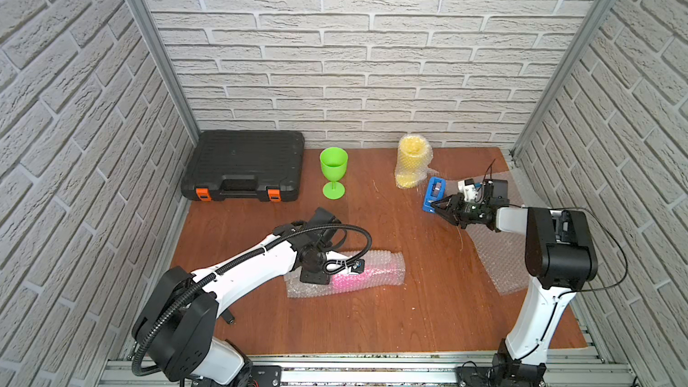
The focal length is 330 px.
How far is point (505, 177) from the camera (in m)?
1.151
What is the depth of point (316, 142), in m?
1.246
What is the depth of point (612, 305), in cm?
82.8
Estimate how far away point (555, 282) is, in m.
0.573
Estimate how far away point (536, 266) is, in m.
0.570
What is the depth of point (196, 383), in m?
0.752
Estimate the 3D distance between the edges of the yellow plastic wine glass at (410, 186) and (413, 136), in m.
0.174
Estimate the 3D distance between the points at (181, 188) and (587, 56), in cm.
126.0
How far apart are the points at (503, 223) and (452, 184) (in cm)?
37.6
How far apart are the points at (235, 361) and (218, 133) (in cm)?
80.3
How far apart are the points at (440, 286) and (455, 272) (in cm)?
6.3
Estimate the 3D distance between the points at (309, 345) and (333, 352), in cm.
6.2
